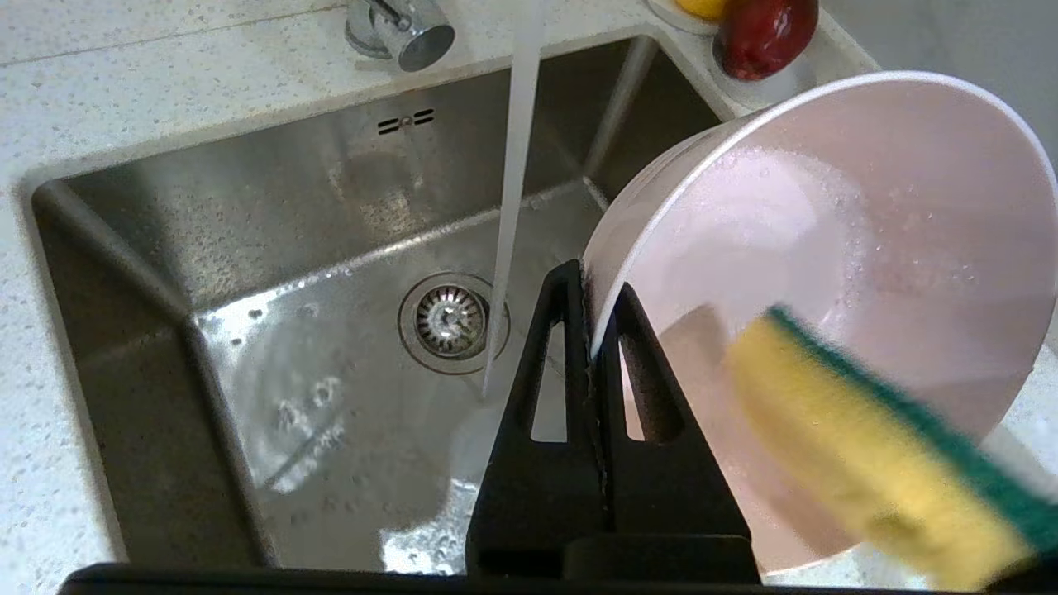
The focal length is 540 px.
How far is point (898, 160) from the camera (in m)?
0.14
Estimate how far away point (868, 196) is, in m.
0.16
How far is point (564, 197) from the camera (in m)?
0.66
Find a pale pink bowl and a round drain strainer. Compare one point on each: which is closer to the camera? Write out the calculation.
Pale pink bowl: pixel (854, 207), depth ≈ 16.3 cm
Round drain strainer: pixel (442, 319), depth ≈ 57.4 cm
Comparison: 16.3 < 57.4
Answer: pale pink bowl
